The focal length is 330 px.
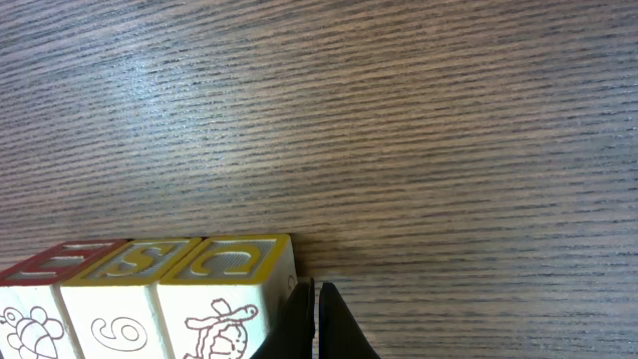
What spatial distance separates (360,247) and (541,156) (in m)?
0.057

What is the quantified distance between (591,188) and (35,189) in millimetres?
181

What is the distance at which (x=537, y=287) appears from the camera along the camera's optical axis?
9.8 cm

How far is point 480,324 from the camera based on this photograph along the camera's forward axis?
0.104 metres

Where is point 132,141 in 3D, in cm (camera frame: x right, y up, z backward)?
(-6.1, 1.2, -10.6)

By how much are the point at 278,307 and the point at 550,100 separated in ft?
0.295

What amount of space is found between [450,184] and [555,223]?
0.102 feet

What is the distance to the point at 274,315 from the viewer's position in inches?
3.37

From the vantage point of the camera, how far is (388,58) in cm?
8.7

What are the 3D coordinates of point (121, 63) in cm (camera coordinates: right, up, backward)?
(-6.1, 3.6, -10.0)

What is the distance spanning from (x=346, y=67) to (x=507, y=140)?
0.048 metres

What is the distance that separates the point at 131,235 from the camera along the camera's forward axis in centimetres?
11.6

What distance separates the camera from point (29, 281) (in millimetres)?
92

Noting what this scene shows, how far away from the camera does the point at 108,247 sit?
111 mm

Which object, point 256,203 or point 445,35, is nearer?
point 445,35

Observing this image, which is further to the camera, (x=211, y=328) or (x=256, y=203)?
(x=256, y=203)

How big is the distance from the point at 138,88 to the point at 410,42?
0.083 m

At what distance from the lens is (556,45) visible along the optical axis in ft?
0.265

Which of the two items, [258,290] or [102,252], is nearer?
[258,290]

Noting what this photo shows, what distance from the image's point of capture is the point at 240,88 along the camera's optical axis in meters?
0.096

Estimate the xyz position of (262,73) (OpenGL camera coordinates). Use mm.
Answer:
(-16, 31, -94)
